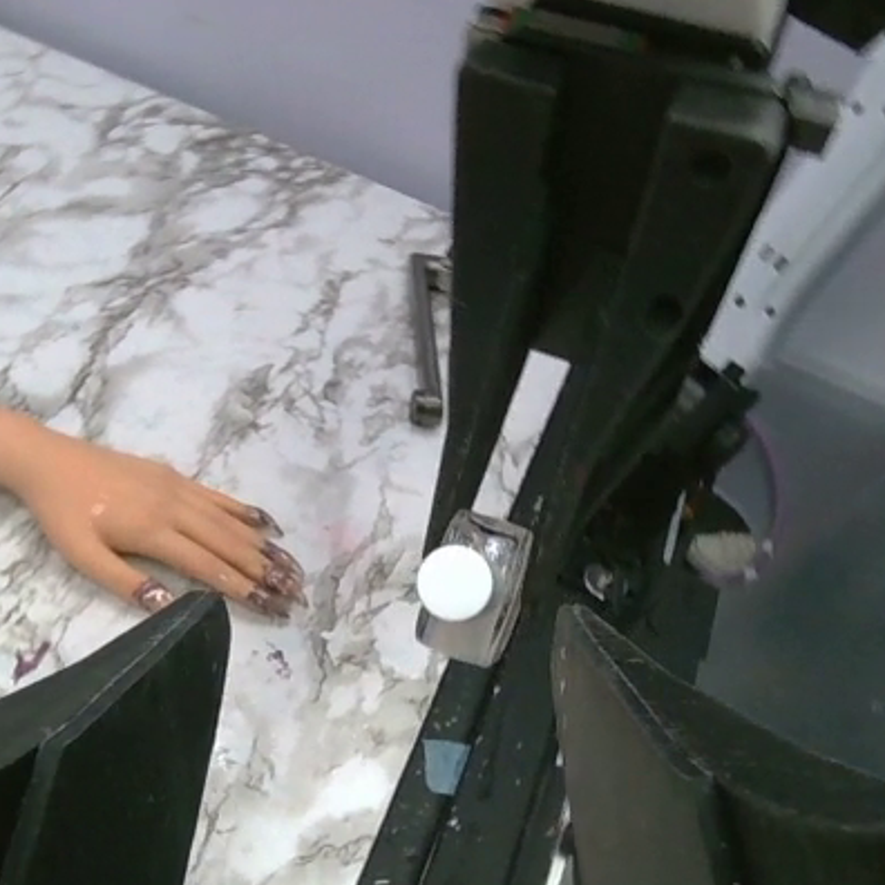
<question>Would shifting the nails a little to the left in the picture bring it closer to the small bottle near [474, 586] there?
[A] no
[B] yes</question>
<answer>[A]</answer>
<question>Tap the small bottle near [474, 586] on its left side, camera view. Does the small bottle near [474, 586] end up closer or farther, relative to the nails?
[A] farther
[B] closer</question>
<answer>[A]</answer>
<question>A shout from the camera bounces off each object. Which of the small bottle near [474, 586] or the nails sends its echo back slower?
[A] the nails
[B] the small bottle</question>
<answer>[A]</answer>
